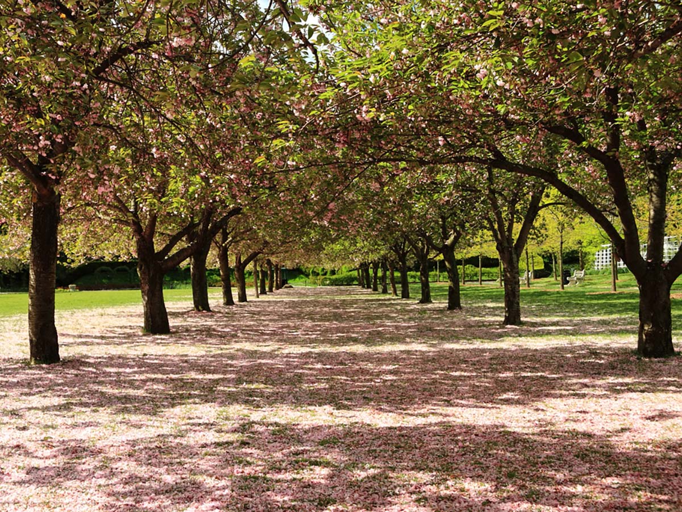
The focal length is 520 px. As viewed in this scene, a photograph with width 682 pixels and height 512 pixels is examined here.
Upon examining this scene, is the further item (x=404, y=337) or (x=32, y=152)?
(x=404, y=337)

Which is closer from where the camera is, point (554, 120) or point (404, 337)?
point (554, 120)

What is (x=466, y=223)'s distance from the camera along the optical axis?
23.6 metres

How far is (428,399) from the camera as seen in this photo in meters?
8.55

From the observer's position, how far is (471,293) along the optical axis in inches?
1834

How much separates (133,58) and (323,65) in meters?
4.03

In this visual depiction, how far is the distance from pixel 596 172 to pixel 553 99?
20.8ft

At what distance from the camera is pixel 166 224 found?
19922mm

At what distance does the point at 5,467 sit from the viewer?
18.5ft

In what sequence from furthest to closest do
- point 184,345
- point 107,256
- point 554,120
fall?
point 107,256, point 184,345, point 554,120

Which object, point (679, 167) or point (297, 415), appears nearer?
point (297, 415)

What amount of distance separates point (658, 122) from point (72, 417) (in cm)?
1141

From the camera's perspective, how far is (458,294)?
27359 millimetres

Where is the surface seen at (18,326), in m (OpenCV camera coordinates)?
(-14.27, 3.10, 23.14)

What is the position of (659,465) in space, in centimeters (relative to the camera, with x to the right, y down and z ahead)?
(329, 217, 541)

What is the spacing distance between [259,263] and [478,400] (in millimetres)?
46558

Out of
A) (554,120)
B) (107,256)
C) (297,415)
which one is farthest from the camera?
(107,256)

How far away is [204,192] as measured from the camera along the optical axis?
558 inches

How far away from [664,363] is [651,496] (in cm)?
735

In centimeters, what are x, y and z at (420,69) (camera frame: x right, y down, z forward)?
(118, -275, 773)

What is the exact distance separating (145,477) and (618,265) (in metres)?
68.3

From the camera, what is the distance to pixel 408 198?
1426cm

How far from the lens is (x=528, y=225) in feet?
58.6
